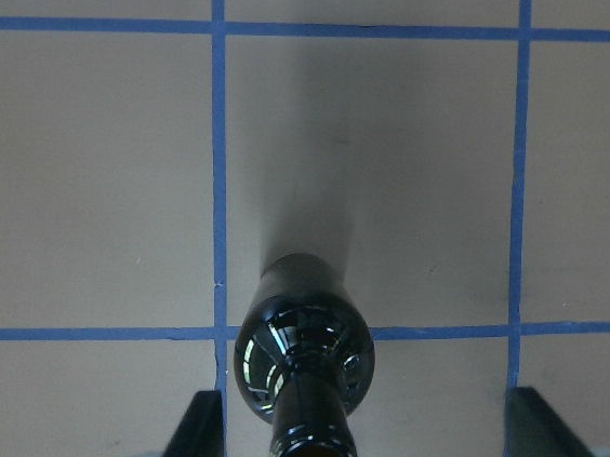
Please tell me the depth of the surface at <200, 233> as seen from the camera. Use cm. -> 40 cm.
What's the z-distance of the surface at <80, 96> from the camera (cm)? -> 39 cm.
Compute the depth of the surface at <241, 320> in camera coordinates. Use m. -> 0.41 m.
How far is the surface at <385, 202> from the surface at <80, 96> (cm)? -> 25 cm.
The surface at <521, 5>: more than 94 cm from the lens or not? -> No.
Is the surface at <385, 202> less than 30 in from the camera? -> Yes.
